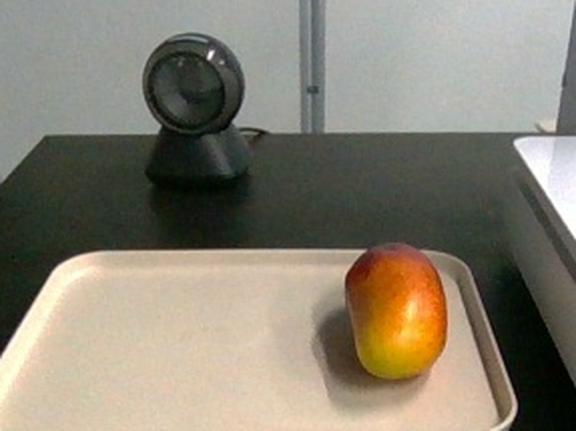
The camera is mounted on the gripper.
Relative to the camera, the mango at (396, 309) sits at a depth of 18.2 inches.
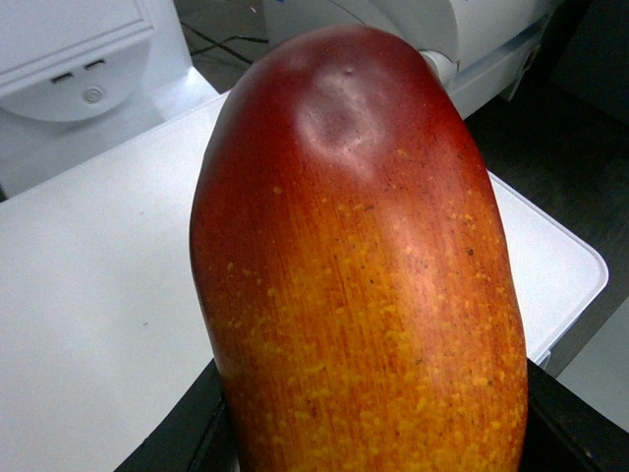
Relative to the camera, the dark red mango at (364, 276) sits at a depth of 2.4 inches.
